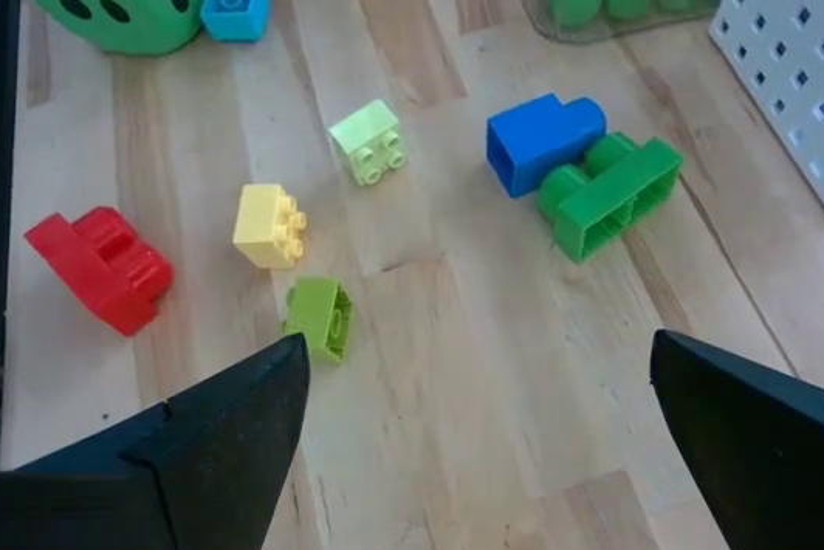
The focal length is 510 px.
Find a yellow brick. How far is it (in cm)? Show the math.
Location: (270, 223)
Edge pixels: (270, 185), (270, 267)
Size in the image = 267 − 185 = 82 px
True size ≈ 4.1 cm
Depth = focal length × true size ÷ size in the image = 510 × 4.1 ÷ 82 = 25.5 cm
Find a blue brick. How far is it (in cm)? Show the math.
Location: (542, 132)
Edge pixels: (493, 166), (595, 102)
Size in the image = √((595 − 493)² + (166 − 102)²) = 120 px
True size ≈ 6.1 cm
Depth = focal length × true size ÷ size in the image = 510 × 6.1 ÷ 120 = 25.9 cm
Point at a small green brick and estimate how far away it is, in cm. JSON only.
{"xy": [318, 301], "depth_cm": 22.1}
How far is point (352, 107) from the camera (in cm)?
30.1
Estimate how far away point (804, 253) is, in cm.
24.8
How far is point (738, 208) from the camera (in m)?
0.259
